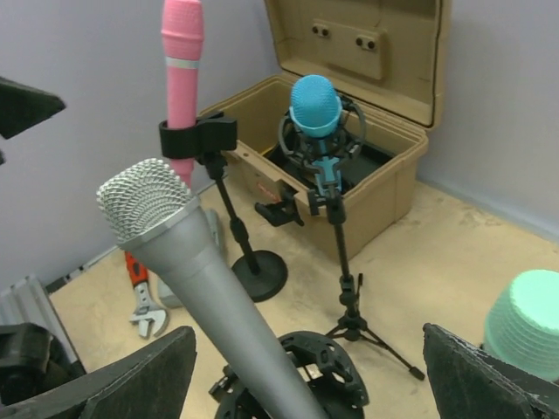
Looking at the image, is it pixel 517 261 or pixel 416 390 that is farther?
pixel 517 261

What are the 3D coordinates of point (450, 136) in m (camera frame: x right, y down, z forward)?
(0.341, -0.145, 0.732)

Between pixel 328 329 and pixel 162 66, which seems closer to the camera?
pixel 328 329

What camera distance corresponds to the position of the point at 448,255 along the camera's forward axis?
1.910ft

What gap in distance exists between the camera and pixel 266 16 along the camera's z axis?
2.973 feet

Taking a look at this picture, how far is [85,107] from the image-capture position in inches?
30.70

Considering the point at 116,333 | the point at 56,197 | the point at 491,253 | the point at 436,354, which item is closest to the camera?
the point at 436,354

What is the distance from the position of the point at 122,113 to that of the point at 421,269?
0.679 m

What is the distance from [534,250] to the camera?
1.815ft

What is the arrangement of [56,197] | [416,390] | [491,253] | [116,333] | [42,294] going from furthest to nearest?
[56,197] → [42,294] → [116,333] → [491,253] → [416,390]

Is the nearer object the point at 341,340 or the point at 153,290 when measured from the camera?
the point at 341,340

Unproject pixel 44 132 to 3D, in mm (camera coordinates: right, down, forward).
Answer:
(-446, -147, 756)

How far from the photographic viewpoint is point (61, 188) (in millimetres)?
831

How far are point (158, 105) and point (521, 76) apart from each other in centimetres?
72.1

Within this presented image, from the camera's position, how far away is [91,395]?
0.250 ft

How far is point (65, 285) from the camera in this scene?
31.33 inches

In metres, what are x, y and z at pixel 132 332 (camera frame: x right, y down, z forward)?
(-0.237, 0.199, 0.629)

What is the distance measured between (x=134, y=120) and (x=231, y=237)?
37.2cm

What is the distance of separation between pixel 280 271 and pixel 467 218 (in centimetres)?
32.5

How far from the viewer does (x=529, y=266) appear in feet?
1.772

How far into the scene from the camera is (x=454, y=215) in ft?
2.037

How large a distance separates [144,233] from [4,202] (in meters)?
0.724

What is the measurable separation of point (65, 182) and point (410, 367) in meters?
0.758
